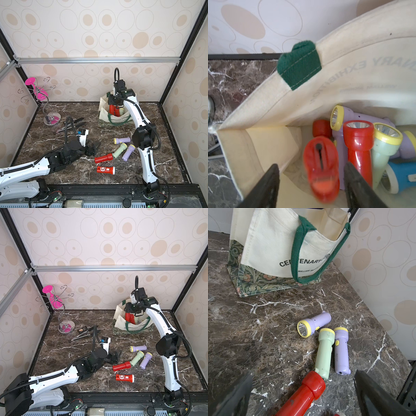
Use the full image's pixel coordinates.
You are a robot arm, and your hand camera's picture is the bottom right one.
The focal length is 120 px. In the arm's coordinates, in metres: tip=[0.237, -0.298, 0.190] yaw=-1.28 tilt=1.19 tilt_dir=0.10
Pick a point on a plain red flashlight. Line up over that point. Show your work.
Plain red flashlight: at (305, 393)
Where the gripper would land: (262, 398)
Offset right in the picture ≈ 0.073 m
Offset up in the picture ≈ 0.006 m
Picture right, in the arm's axes = (cos(yaw), sin(yaw)) = (cos(-1.28), sin(-1.28)) = (0.287, -0.958)
Picture up, in the arm's axes = (-sin(yaw), cos(yaw)) = (0.958, 0.287)
Move = offset right × picture right + offset up × picture up = 0.073 × (0.287, -0.958) + 0.006 × (0.958, 0.287) = (0.027, -0.068) m
Target = tip + move = (0.237, -0.298) + (0.027, -0.068) = (0.264, -0.366) m
Length of the move = √(0.027² + (-0.068)²) = 0.073 m
Lined up to begin with (within 0.02 m)? 0.073 ≥ 0.02, so no
